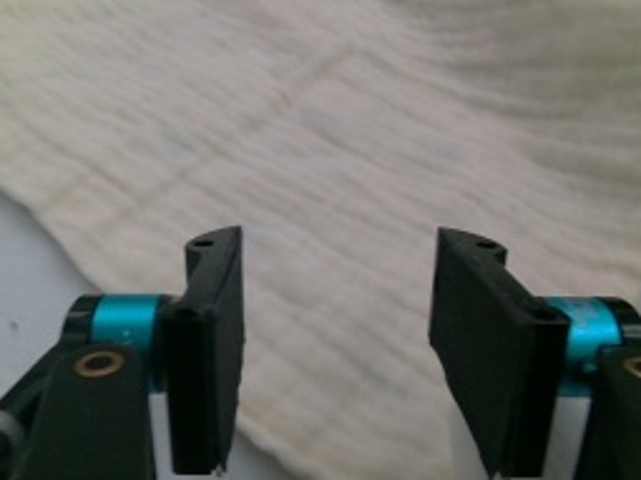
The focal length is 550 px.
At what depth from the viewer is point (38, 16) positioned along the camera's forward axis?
0.243 metres

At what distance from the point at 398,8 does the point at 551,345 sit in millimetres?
242

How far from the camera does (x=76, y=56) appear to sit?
8.89 inches

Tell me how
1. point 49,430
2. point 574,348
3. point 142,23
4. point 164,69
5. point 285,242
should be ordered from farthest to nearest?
point 142,23, point 164,69, point 285,242, point 574,348, point 49,430

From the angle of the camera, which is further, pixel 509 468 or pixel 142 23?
pixel 142 23

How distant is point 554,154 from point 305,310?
12.2 cm

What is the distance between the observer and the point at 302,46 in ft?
0.819

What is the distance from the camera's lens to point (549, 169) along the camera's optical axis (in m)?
0.210

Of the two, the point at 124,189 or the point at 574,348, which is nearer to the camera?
the point at 574,348

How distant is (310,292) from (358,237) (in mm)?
27

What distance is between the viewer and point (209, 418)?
7.5cm

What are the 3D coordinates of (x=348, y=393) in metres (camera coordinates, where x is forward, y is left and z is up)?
(0.140, -0.007, -0.039)

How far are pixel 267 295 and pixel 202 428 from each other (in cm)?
8.2

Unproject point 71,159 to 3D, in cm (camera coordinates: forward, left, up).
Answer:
(18.5, 8.7, 2.8)

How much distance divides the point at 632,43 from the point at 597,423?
0.191 meters

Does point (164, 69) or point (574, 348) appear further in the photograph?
point (164, 69)

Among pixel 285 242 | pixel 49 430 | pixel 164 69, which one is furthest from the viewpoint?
pixel 164 69

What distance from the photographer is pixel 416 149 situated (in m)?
0.209

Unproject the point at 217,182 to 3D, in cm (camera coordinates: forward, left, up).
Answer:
(18.5, 3.6, 2.0)

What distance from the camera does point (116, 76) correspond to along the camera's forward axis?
0.219 metres

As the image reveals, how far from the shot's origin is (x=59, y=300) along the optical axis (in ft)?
0.483

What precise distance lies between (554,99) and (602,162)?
0.035m

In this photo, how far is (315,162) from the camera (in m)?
0.198
